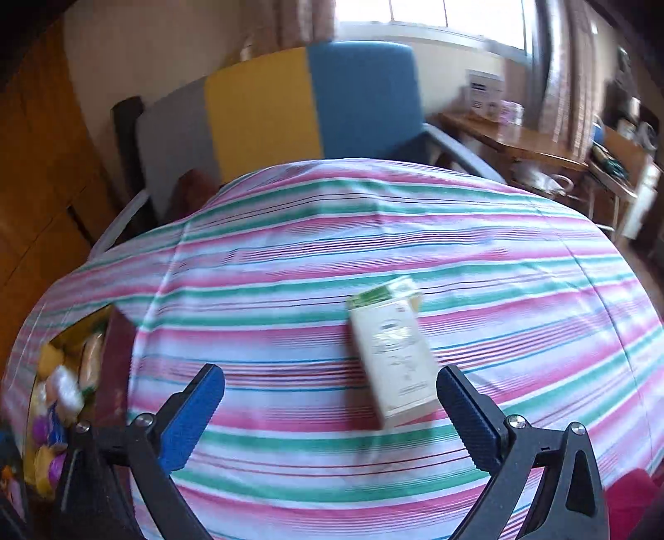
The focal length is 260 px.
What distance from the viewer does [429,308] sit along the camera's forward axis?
0.262 meters

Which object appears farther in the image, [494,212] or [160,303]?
[494,212]

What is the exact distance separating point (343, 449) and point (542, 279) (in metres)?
0.324

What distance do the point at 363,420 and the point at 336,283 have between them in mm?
160

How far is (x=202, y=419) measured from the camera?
0.267ft

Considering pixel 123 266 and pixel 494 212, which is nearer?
pixel 494 212

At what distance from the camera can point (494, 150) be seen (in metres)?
0.616

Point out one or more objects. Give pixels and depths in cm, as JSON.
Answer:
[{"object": "white box", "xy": [392, 353], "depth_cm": 18.2}]

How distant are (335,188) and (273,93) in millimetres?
604

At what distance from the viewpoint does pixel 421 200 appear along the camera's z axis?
385 mm

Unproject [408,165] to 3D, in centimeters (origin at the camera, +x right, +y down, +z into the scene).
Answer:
(14.1, -22.6, 40.7)

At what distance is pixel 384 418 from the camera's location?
153 mm

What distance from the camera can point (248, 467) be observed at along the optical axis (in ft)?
0.564

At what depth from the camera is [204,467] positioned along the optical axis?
16.9cm

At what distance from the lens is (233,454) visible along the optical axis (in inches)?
7.08

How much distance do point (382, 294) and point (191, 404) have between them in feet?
0.618

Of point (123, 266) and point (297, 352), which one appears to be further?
point (123, 266)

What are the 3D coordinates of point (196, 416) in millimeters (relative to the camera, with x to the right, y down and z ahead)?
(-50, 47, 78)
